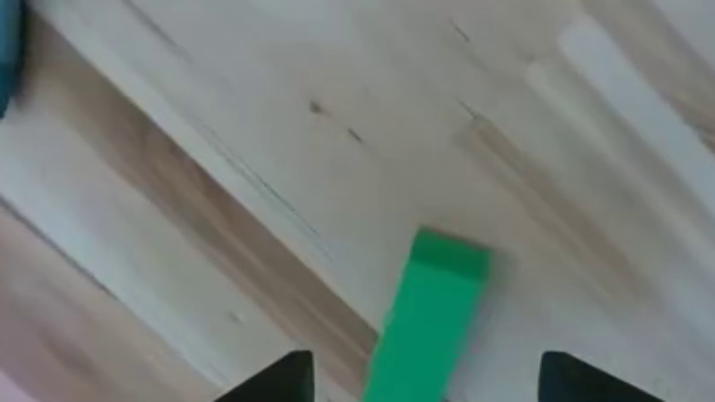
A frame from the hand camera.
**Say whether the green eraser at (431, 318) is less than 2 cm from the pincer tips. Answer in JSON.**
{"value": false}

